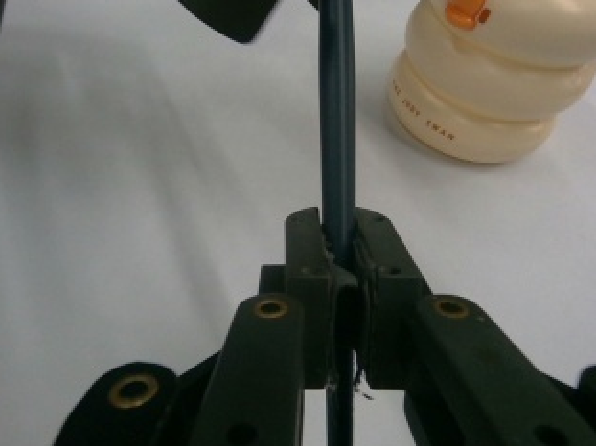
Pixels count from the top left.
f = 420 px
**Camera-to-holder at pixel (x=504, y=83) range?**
7.9 in

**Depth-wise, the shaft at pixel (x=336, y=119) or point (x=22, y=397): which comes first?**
the shaft at pixel (x=336, y=119)

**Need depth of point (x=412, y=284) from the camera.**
2.9 in

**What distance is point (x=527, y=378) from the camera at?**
2.2 in

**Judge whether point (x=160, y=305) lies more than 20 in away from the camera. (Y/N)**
N

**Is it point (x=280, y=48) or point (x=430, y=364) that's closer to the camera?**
point (x=430, y=364)

